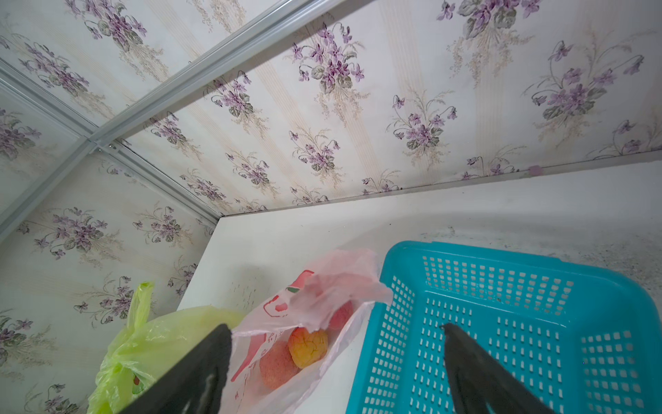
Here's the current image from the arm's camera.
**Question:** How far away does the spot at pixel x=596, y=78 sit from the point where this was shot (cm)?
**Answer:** 34.9 cm.

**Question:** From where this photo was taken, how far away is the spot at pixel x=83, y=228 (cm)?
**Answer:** 58.3 cm.

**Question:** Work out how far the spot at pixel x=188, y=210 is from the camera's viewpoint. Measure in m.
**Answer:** 0.812 m.

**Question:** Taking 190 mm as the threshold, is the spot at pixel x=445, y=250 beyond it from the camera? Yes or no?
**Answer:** Yes.

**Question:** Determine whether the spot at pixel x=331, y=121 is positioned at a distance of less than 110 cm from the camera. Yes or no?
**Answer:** Yes.

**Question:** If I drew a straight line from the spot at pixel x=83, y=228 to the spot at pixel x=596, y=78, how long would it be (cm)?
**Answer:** 107.8 cm.

